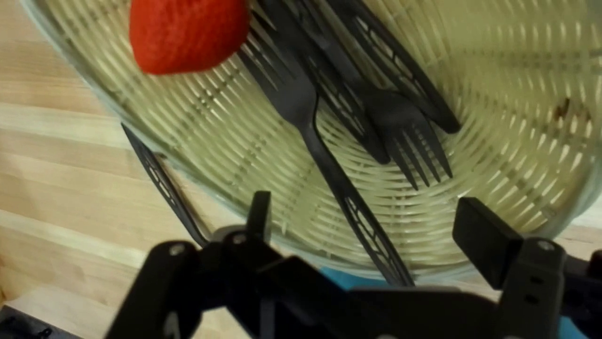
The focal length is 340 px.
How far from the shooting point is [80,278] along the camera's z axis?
0.393 meters

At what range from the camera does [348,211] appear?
0.547ft

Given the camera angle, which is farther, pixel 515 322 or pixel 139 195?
pixel 139 195

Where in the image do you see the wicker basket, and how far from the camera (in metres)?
(226, 155), 0.191 metres

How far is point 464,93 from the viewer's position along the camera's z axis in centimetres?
16.5

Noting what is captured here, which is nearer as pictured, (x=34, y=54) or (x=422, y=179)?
(x=422, y=179)

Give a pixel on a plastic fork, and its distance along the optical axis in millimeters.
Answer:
(325, 160), 164 millimeters

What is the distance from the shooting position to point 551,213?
0.139m

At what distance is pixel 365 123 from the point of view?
0.169m

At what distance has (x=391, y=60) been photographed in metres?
0.164

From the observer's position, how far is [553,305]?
0.082m

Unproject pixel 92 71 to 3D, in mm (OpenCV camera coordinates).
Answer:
(-99, -47, 164)

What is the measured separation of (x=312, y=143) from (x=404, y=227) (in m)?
0.064

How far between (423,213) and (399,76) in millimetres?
69

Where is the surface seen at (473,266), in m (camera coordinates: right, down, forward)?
(0.078, 0.044, 0.157)

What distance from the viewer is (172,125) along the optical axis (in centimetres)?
18.2

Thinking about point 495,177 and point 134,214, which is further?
point 134,214

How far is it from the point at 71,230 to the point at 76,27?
0.268 metres

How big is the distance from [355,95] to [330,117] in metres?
0.023
